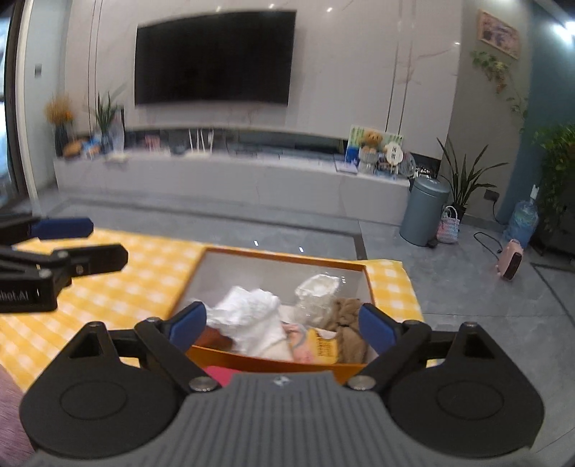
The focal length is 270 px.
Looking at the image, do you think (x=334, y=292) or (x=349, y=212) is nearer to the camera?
(x=334, y=292)

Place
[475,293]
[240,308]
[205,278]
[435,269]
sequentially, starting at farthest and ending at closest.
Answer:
[435,269]
[475,293]
[205,278]
[240,308]

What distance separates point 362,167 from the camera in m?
1.71

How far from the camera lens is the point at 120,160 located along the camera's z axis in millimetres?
1752

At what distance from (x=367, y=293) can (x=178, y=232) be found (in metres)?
1.30

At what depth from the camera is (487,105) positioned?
1.38 m

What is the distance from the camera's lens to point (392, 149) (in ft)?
5.49

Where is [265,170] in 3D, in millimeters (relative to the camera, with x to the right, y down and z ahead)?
(-121, -464, 1699)

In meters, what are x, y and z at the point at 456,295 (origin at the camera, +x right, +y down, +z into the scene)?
(0.896, 0.274, 1.175)

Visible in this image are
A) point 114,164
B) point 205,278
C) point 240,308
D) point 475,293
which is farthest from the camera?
point 114,164

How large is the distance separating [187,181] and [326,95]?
3.756 feet

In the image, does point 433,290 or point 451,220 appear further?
point 451,220

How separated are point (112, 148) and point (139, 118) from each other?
36.8cm

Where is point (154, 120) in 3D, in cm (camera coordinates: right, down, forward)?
(-103.3, -97.6, 181.8)

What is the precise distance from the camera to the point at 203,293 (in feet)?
1.51

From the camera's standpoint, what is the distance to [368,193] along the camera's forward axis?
1.69m

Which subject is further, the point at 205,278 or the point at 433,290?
the point at 433,290

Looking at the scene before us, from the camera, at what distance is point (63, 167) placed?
72.48 inches

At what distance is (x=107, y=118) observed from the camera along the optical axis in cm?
171.3

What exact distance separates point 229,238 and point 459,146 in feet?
5.77

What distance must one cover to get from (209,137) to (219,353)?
5.995ft

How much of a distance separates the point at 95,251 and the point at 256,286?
38.4cm

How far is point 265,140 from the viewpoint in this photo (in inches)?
73.21
